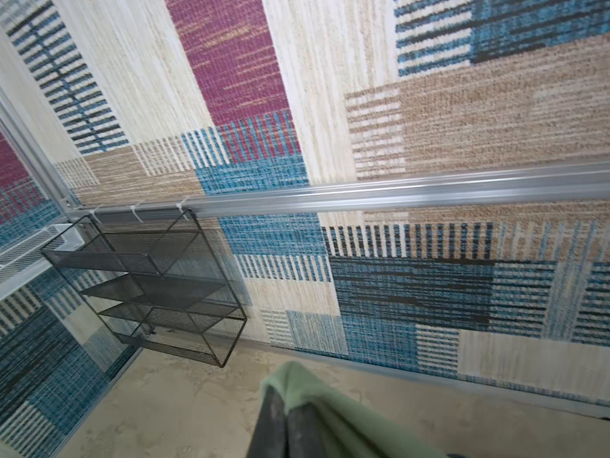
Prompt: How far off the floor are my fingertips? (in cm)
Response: 47.6

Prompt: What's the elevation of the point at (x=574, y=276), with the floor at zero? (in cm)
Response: 22.6

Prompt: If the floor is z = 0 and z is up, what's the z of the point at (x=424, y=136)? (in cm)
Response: 43.5

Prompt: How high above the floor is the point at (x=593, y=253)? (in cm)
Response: 26.2

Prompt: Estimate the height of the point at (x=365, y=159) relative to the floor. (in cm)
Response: 41.6

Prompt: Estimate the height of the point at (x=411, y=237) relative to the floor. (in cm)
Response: 28.6

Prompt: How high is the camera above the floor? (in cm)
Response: 56.4

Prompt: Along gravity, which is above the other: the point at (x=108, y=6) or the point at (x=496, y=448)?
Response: point at (x=108, y=6)

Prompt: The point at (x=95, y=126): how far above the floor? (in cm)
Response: 54.5

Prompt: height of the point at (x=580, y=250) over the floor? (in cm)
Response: 26.6

